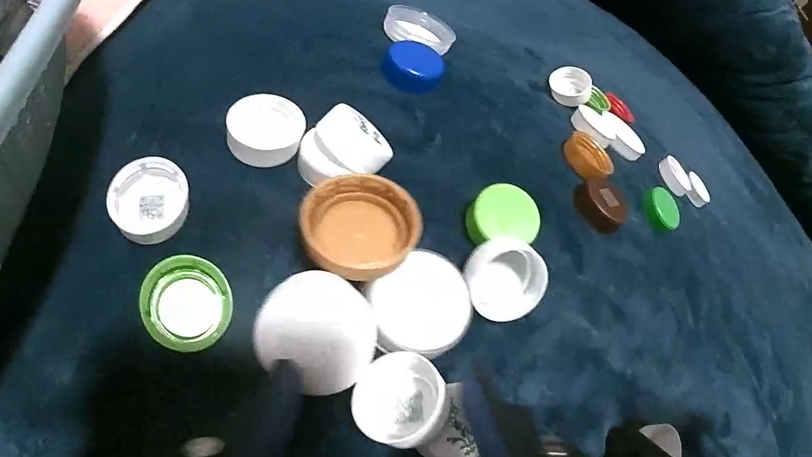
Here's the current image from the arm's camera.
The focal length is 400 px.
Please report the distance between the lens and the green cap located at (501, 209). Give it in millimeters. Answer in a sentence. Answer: In this image, the depth of the green cap located at (501, 209) is roughly 151 millimeters.
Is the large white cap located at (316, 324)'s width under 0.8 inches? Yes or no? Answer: no
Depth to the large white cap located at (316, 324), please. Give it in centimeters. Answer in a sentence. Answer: The camera is separated from the large white cap located at (316, 324) by 11.2 centimeters.
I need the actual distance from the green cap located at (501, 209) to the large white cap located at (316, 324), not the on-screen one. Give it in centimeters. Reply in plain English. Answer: Straight-line distance, the green cap located at (501, 209) to the large white cap located at (316, 324): 8.5 centimeters.
